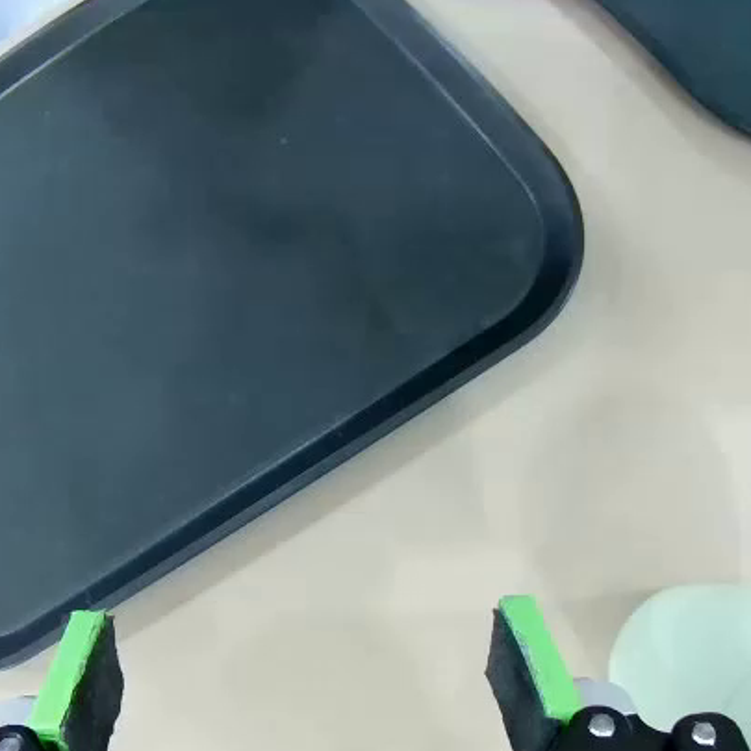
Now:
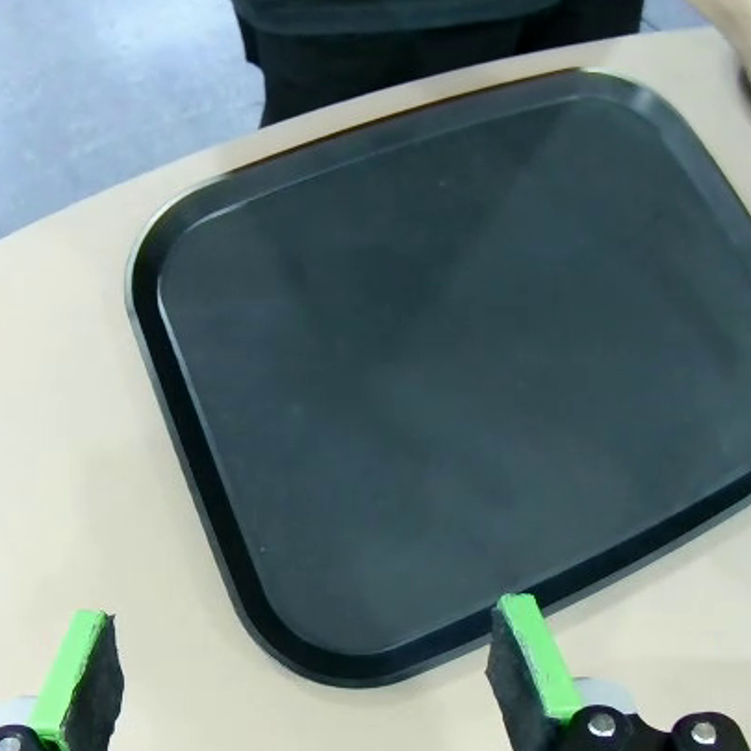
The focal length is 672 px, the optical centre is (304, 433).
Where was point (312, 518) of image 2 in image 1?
out of view
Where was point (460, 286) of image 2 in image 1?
[60, 216]
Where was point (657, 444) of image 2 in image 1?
[302, 342]
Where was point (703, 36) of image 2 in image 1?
out of view
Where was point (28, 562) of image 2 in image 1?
out of view
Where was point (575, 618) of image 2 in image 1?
[218, 574]
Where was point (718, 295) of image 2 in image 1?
[392, 136]
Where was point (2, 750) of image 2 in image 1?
on the gripper
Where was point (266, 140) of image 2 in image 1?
out of view
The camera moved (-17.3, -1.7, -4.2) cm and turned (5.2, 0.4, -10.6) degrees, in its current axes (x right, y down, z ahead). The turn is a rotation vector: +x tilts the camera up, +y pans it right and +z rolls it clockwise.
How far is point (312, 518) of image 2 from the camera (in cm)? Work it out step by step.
In image 1: out of view, so can't triangulate
Depth by eye ≈ 30.7 cm
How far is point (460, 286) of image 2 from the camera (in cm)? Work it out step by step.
In image 1: (60, 216)
Lens distortion: too large to triangulate
Depth by eye ≈ 32.8 cm
